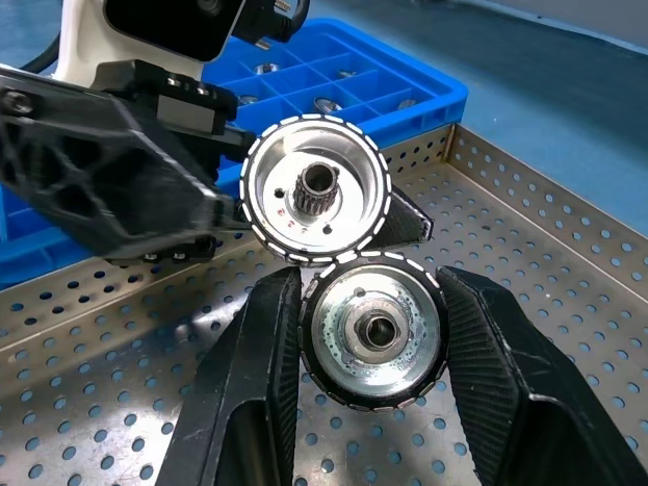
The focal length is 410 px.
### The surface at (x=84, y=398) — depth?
roughly 20.9cm

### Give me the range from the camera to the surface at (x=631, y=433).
roughly 20.2cm

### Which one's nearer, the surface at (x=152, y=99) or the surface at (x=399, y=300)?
the surface at (x=399, y=300)

